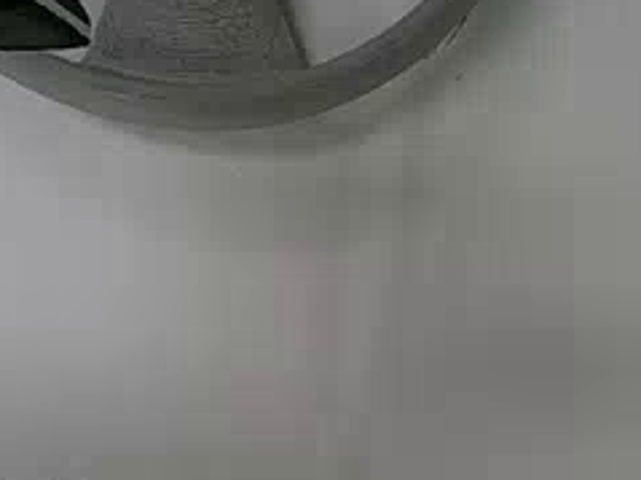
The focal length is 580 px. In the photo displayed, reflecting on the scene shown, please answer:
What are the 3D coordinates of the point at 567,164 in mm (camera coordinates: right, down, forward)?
(119, -36, 271)

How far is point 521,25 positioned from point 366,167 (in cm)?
9.9

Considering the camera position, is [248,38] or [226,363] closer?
[248,38]

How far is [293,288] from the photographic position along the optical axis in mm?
273

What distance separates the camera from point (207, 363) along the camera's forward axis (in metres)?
0.275

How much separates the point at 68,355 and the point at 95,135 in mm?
101

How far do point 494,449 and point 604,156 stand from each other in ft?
0.504

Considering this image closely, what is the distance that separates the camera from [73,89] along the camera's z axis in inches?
9.15

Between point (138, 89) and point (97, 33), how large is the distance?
0.042 meters

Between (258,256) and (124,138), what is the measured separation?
0.079m

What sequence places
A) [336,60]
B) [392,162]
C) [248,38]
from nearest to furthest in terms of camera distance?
[336,60]
[248,38]
[392,162]

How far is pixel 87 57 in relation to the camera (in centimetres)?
25.3

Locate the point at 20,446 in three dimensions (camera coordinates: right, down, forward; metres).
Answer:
(-0.139, 0.096, 0.276)

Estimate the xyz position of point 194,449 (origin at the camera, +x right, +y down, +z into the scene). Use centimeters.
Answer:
(-5.9, 10.0, 27.7)

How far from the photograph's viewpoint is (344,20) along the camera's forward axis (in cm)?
26.3

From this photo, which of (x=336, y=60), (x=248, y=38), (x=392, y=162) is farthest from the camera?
(x=392, y=162)

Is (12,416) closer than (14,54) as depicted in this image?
No

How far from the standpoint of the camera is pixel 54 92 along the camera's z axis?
0.770ft

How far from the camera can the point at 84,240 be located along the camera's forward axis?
272 mm

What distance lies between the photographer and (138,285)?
27.3cm

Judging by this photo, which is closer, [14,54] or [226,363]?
[14,54]

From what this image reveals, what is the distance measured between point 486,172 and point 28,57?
7.73 inches

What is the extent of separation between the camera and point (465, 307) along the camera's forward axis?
274mm
